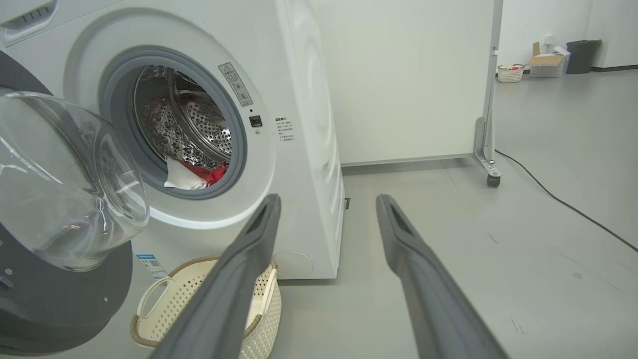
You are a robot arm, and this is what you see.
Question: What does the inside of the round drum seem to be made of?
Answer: It seems to be made of shiny perforated metal.

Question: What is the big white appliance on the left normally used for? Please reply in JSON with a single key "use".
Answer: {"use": "washing clothes"}

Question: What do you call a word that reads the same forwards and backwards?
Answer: A palindrome

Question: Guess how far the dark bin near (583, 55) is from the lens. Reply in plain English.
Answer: Close to 1615 millimeters.

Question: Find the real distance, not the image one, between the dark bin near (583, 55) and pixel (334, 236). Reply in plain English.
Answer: Approximately 2320 millimeters.

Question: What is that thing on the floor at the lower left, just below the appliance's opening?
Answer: It is a cream-coloured laundry basket with holes in its sides and a handle.

